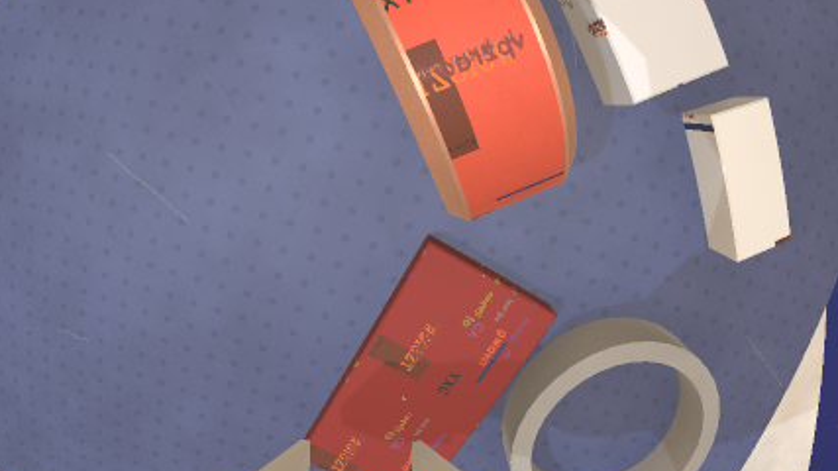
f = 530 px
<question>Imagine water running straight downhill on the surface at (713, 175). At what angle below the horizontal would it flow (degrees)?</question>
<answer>90</answer>
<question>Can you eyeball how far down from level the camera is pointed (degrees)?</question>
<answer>77</answer>
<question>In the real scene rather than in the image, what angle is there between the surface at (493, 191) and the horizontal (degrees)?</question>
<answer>53</answer>
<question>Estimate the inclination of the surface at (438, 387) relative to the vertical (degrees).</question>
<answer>90</answer>
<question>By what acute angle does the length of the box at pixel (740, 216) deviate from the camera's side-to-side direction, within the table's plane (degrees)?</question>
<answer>70</answer>
